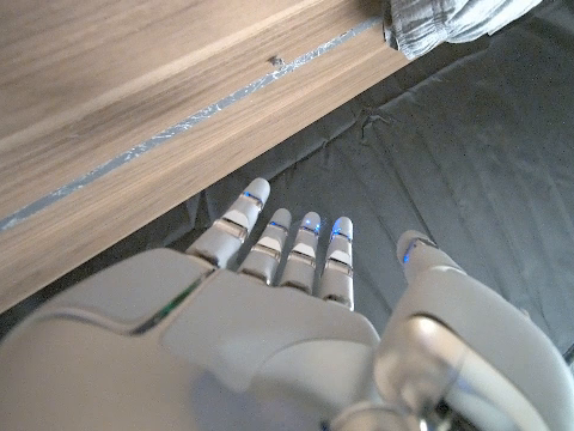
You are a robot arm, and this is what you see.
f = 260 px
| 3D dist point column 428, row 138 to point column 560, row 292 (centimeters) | 53 |
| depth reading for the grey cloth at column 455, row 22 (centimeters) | 21 |
